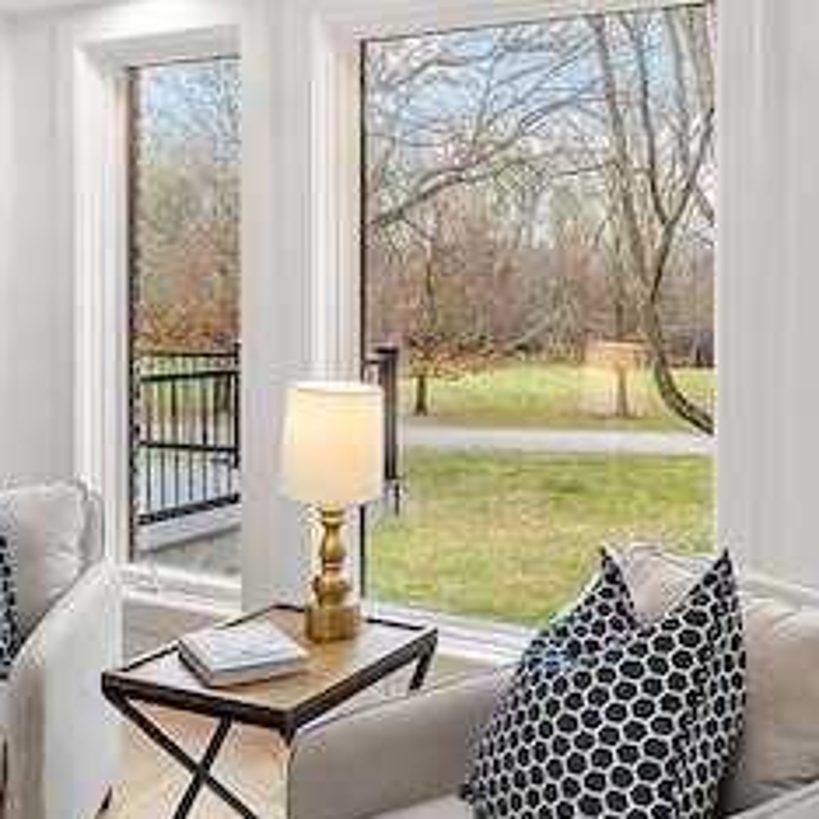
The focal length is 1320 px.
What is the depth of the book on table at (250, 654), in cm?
244.0
